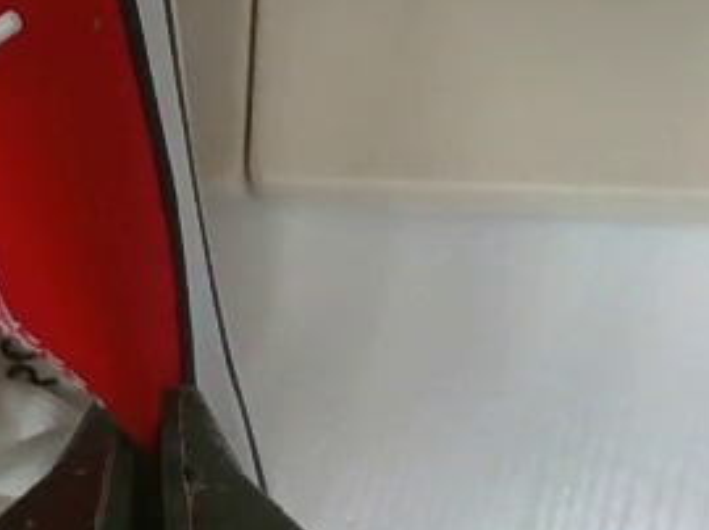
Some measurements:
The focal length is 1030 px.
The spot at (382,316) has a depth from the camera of 23.5 centimeters.
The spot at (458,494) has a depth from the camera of 23.2 centimeters.
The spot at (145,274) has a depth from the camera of 12.9 centimeters.
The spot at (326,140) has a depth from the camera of 21.3 centimeters.
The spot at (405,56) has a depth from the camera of 21.5 centimeters.
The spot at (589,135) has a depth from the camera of 21.5 centimeters.
